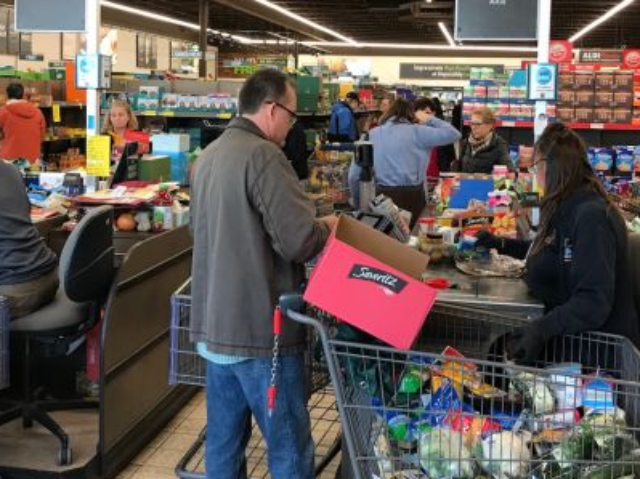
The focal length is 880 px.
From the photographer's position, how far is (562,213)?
3339 mm

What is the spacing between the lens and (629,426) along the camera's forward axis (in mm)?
2753

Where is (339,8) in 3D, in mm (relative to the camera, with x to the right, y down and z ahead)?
(666, -8013, 29901)

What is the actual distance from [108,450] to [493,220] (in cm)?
243

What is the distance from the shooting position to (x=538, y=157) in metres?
3.57

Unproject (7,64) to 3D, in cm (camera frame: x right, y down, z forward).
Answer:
(-949, -531, 2647)

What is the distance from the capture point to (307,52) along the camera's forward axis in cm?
4267

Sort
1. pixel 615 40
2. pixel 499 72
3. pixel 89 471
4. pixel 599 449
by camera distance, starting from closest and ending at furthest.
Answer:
pixel 599 449 → pixel 89 471 → pixel 499 72 → pixel 615 40

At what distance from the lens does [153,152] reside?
21.5 feet

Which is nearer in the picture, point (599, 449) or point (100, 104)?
point (599, 449)

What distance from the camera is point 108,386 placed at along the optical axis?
3.94 m

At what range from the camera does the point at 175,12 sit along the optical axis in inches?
1254

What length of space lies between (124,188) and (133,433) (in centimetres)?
150

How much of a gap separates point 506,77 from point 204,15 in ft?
50.9

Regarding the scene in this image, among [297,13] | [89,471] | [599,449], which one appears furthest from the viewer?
[297,13]

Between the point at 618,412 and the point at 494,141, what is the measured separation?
552cm

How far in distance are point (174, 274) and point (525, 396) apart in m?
2.50

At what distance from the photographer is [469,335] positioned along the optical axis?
3.64 metres

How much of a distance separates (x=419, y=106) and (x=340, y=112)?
145 inches

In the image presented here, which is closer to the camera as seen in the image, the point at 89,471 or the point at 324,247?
the point at 324,247

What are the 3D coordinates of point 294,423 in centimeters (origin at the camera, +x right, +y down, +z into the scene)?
(-9, 64, 312)

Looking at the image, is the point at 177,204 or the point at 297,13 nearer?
the point at 177,204

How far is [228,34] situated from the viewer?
3861 centimetres
